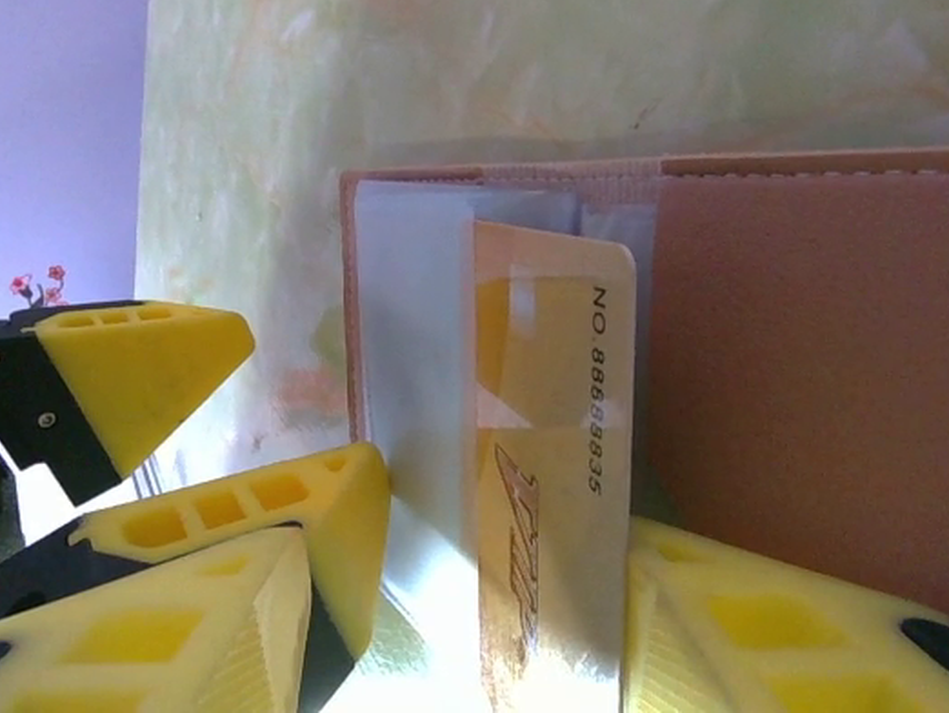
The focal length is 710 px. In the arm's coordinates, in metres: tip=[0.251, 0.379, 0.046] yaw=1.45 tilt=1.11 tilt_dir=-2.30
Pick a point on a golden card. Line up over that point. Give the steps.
Golden card: pixel (553, 461)
Where the gripper would land: (533, 539)
Offset right in the image ≈ 0.007 m
Offset up in the image ≈ 0.012 m
Image right, in the arm's axes = (cos(yaw), sin(yaw)) = (cos(1.45), sin(1.45)) = (0.121, 0.993)
Image up, in the arm's axes = (-sin(yaw), cos(yaw)) = (-0.993, 0.121)
Move = offset right * image right + offset up * image up = 0.007 * (0.121, 0.993) + 0.012 * (-0.993, 0.121) = (-0.011, 0.008) m
Goal = tip + move = (0.251, 0.379) + (-0.011, 0.008) = (0.240, 0.387) m
Length of the move = sqrt((-0.011)^2 + 0.008^2) = 0.014 m
Lined up already (within 0.02 m)? 0.014 < 0.02, so yes
